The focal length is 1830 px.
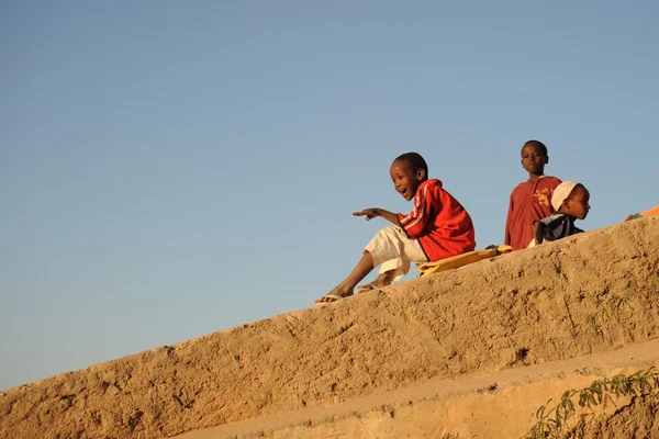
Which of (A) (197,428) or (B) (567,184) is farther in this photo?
(B) (567,184)

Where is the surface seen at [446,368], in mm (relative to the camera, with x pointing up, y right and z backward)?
(-771, 606, -9469)

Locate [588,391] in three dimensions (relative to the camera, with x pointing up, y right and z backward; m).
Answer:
(-0.73, 1.10, -7.73)

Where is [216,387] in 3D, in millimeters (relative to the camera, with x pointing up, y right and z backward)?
(-893, -597, -9680)

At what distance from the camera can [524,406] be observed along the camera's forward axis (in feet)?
26.4

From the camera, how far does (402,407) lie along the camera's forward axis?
836 centimetres

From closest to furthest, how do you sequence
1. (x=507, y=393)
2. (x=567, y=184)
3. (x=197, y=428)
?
(x=507, y=393) → (x=197, y=428) → (x=567, y=184)

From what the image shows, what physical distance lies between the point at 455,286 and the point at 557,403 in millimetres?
1917

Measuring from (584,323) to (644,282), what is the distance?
455mm

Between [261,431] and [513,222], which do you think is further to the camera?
[513,222]

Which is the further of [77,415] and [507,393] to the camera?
[77,415]

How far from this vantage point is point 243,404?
961 cm

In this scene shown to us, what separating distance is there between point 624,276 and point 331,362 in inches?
64.4

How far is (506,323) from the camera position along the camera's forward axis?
9.60 m

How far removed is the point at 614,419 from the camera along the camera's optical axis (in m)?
7.64

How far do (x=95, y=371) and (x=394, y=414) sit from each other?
2.12m

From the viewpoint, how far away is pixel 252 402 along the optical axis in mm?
9602

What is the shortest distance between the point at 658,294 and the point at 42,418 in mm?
3343

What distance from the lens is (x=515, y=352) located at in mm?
9461

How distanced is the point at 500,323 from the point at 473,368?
0.30 meters

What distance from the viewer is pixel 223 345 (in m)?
9.77

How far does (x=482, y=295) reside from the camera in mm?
9703

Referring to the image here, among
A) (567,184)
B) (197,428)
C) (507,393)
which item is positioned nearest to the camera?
(507,393)
